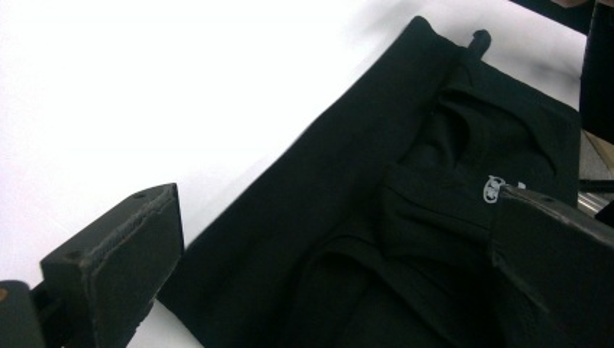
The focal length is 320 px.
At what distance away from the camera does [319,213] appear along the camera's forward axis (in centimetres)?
18.8

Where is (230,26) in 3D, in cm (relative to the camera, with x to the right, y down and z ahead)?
(-7.0, -13.6, 28.9)

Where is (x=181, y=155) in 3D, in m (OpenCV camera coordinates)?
(-0.079, -0.012, 0.198)

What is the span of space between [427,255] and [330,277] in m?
0.051

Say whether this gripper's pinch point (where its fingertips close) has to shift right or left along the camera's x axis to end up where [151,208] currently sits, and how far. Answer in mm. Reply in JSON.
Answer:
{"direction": "left", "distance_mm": 46}

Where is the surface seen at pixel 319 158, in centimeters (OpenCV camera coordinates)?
(0.8, -1.0, 21.3)

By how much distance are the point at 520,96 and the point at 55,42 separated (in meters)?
0.421

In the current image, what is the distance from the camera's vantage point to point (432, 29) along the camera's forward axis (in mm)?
351

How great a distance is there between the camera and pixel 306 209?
188 mm

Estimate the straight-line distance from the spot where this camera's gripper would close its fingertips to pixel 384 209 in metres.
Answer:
0.061

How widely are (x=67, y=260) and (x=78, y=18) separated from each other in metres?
0.287

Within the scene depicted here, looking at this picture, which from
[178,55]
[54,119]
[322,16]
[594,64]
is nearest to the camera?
[54,119]

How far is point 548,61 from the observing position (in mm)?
394

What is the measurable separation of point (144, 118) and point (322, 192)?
0.423 feet

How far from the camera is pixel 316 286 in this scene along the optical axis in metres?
0.155

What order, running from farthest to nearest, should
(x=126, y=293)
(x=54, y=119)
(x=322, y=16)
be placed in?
1. (x=322, y=16)
2. (x=54, y=119)
3. (x=126, y=293)

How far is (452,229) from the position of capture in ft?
0.524

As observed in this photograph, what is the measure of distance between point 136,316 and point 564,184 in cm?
31.2

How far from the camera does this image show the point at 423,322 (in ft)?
0.533

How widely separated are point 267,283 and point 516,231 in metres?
0.115

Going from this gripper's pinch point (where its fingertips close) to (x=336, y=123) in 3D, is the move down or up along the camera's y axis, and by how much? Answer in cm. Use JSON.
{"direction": "up", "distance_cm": 4.5}

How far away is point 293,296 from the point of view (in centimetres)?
15.0

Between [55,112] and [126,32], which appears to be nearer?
[55,112]

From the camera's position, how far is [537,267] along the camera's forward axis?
2.92 inches

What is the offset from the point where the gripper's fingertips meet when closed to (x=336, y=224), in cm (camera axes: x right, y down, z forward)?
(0.8, 2.2, 7.3)

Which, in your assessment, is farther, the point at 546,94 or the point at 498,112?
the point at 546,94

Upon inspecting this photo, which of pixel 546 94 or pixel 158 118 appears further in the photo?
pixel 546 94
